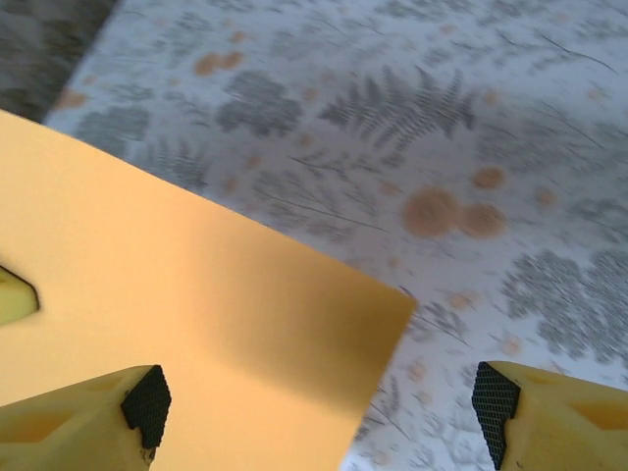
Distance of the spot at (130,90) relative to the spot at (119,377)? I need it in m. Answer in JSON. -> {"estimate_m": 0.576}
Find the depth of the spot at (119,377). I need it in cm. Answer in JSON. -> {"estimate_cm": 8.2}
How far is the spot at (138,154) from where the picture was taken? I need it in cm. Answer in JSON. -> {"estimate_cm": 49.7}
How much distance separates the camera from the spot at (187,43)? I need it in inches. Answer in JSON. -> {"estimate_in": 21.2}
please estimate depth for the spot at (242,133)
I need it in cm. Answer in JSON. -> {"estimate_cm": 44.0}
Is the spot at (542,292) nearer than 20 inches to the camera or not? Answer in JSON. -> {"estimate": true}
